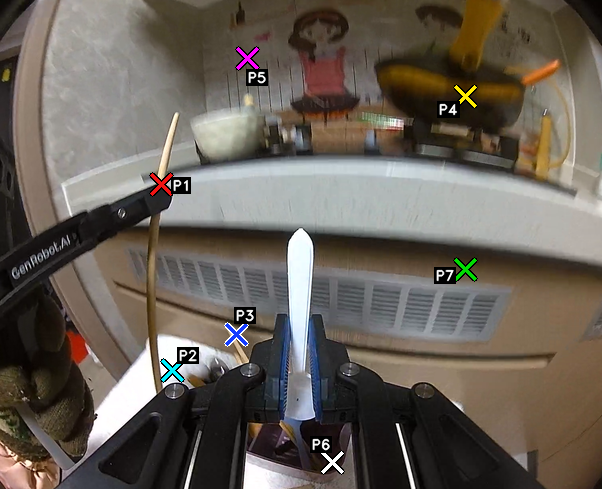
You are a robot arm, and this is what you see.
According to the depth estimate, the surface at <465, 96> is 24.8cm from the camera.
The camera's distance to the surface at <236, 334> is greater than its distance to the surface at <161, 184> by 20.6cm.
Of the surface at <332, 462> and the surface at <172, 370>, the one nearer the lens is the surface at <332, 462>.
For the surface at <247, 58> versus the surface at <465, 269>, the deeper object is the surface at <247, 58>.
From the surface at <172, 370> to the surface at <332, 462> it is 33.9cm.
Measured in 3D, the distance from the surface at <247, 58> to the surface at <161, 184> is 79.2cm.
